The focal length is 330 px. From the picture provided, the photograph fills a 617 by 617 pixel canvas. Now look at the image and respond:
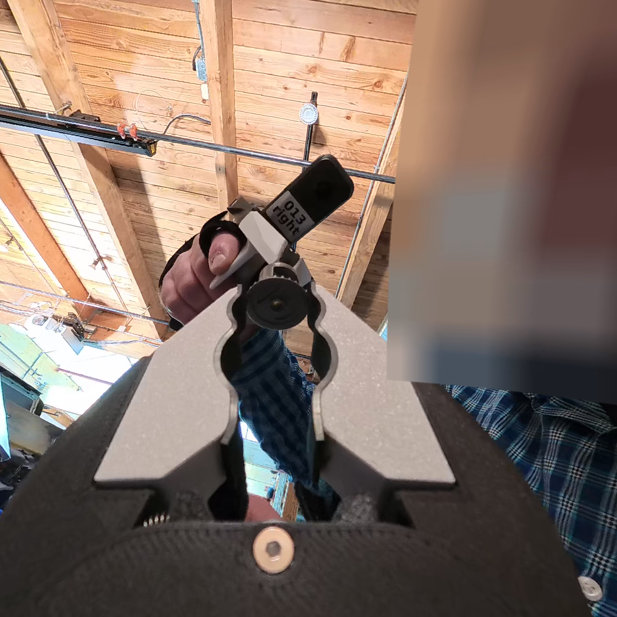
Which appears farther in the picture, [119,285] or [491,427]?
[119,285]

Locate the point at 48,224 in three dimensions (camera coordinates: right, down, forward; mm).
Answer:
(-3145, -998, 3674)

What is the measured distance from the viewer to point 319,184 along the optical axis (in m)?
0.298

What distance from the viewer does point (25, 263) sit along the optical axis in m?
4.348

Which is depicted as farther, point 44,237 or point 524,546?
point 44,237

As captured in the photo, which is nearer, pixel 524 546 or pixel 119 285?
pixel 524 546

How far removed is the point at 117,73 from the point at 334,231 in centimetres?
206.8

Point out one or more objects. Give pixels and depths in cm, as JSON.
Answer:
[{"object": "dark round disc", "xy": [276, 308], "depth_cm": 13.9}]

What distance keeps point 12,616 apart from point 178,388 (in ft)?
0.150

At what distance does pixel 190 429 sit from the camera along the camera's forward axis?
68mm

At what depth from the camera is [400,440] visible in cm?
7.1

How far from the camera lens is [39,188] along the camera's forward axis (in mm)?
3278

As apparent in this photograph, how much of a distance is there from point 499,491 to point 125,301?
530.6 centimetres

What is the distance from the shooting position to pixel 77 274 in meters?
4.330

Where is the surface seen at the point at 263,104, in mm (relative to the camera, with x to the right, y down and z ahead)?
(-340, -1446, 2390)

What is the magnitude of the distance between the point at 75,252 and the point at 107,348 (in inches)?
58.82

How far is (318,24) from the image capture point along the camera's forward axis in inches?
79.97

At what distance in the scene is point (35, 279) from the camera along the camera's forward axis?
15.031 ft
